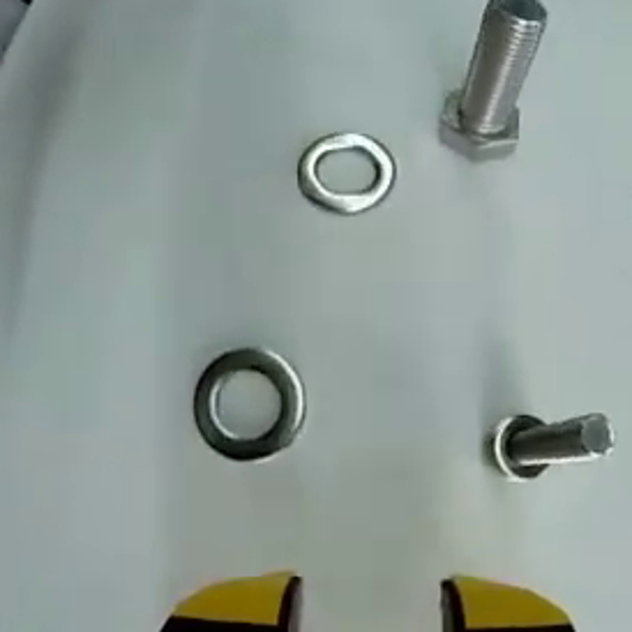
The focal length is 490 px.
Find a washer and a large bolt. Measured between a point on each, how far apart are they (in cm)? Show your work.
Washer: at (347, 141), depth ≈ 17.0 cm
Large bolt: at (480, 114), depth ≈ 15.2 cm
Offset in the image plane ≈ 4.7 cm
Depth offset = 17.0 - 15.2 = 1.8 cm
Straight-line distance = √(offset in the image plane² + depth offset²) = √(4.7² + 1.8²) = 5.0 cm
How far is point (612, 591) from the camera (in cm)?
13.8
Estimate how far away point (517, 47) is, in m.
0.12
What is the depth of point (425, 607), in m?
0.14
